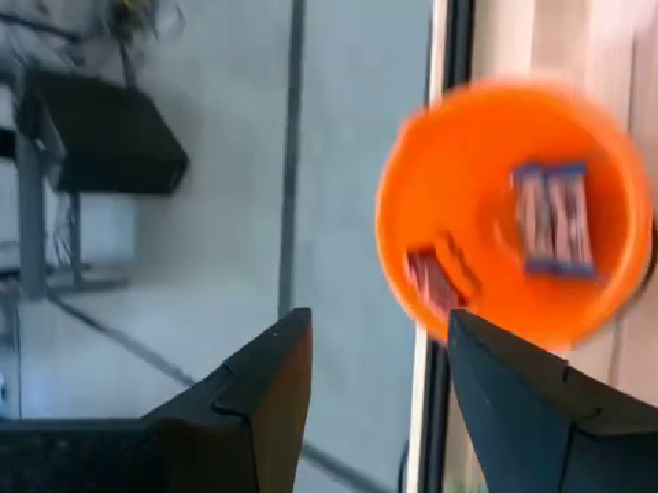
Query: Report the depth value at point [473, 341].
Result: Approx. 8.7 centimeters
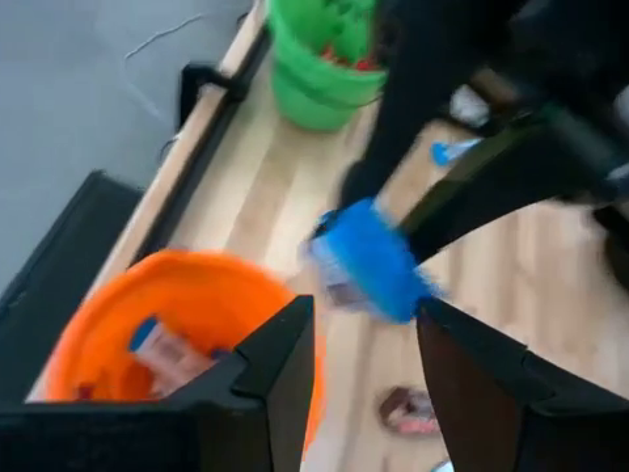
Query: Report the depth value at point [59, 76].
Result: Approx. 141.5 centimeters
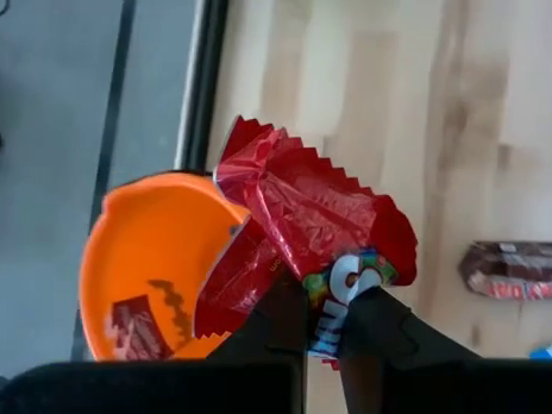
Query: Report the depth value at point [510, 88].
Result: Approx. 29.7 centimeters
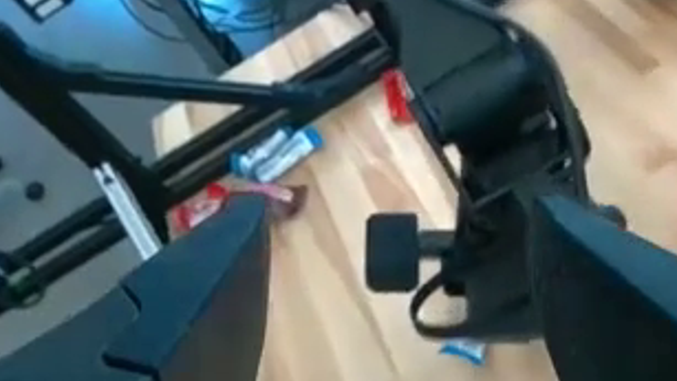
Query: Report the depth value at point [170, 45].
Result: Approx. 237.3 centimeters
